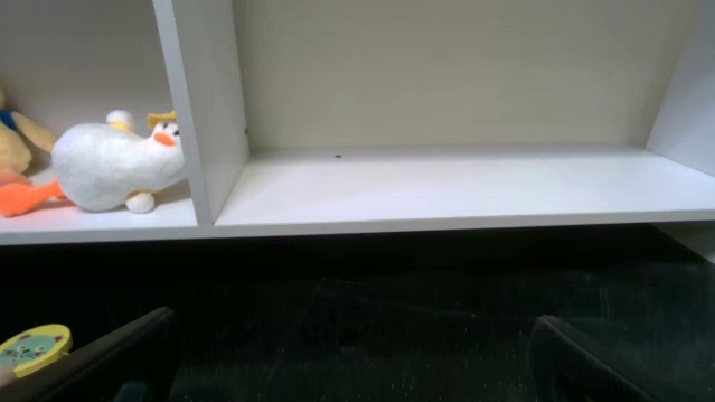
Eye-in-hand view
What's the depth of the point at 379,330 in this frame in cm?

31.9 cm

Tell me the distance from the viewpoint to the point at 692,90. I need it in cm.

44.3 cm

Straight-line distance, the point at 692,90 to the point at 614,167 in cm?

13.8 cm

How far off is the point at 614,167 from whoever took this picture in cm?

43.0 cm

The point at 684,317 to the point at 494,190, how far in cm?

20.1 cm

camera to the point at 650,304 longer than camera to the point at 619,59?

No

